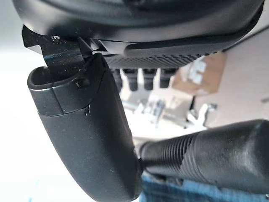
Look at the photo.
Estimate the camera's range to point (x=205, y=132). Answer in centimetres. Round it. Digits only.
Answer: 10
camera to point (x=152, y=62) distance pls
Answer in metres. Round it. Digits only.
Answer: 0.08
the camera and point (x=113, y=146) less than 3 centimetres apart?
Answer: nope
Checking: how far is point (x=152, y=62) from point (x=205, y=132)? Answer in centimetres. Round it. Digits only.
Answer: 7
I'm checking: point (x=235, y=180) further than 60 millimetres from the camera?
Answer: yep
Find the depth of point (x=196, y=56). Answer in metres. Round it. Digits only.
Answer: 0.07
